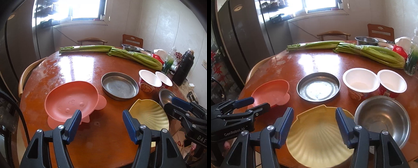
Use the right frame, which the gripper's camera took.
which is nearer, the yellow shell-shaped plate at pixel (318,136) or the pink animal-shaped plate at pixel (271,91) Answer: yellow shell-shaped plate
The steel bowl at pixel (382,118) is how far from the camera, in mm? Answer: 180
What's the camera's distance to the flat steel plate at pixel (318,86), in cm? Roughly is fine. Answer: 32
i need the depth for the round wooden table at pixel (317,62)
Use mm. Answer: 453
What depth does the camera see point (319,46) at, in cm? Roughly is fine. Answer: 58
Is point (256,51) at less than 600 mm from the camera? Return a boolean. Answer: False
